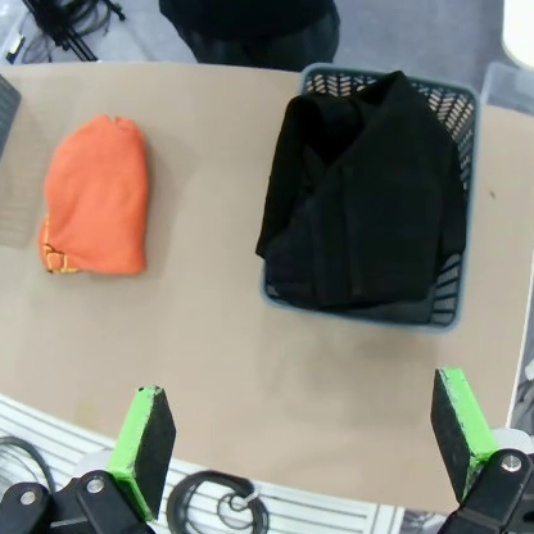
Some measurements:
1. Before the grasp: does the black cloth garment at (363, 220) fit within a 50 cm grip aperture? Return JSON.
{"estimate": true}
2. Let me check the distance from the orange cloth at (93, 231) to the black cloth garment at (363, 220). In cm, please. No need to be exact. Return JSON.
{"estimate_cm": 40}
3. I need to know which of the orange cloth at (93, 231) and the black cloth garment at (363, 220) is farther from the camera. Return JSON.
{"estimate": "orange cloth"}
